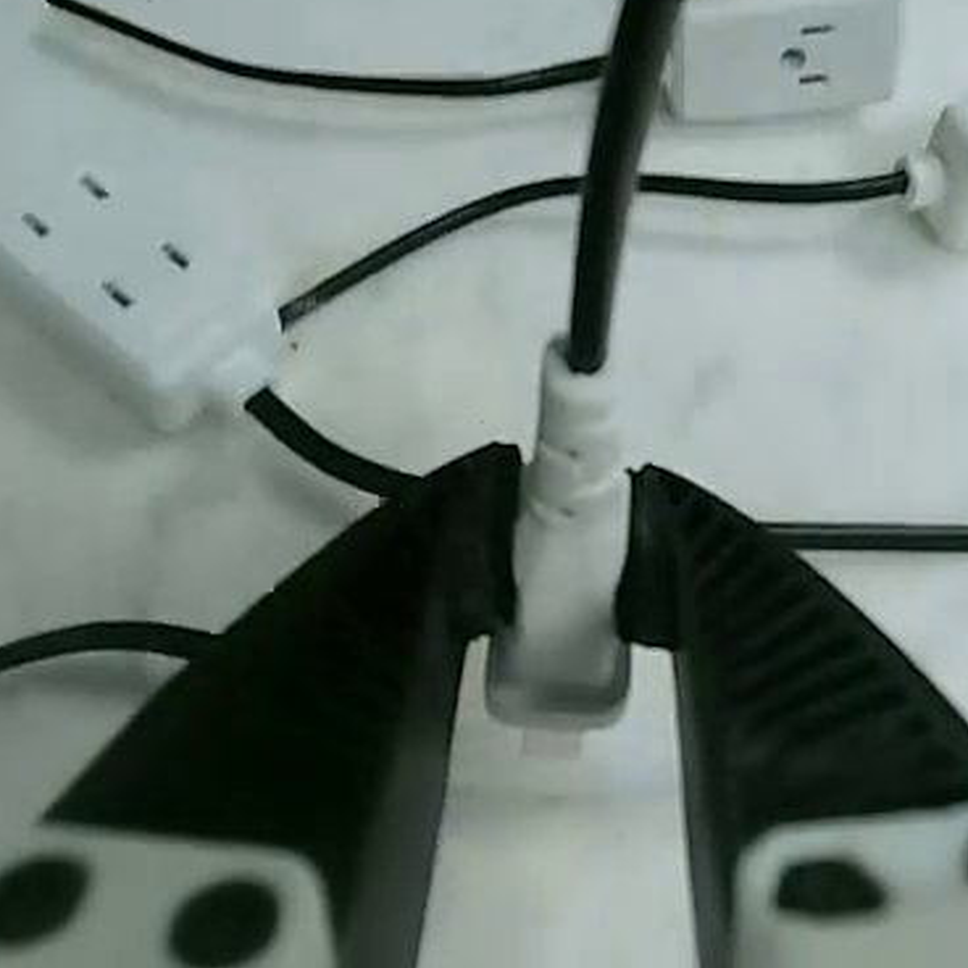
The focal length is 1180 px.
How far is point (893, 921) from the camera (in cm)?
7.1
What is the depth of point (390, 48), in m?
0.26
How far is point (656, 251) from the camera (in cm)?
23.6
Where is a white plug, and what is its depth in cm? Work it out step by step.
Pixel: (111, 261)
Edge pixels: (41, 201), (252, 391)
Apparent size = √((252 - 41)² + (391 - 201)²) = 284 px
Actual size ≈ 5.0 cm
Depth = focal length · actual size / apparent size = 1180 · 5.0 / 284 = 20.8 cm
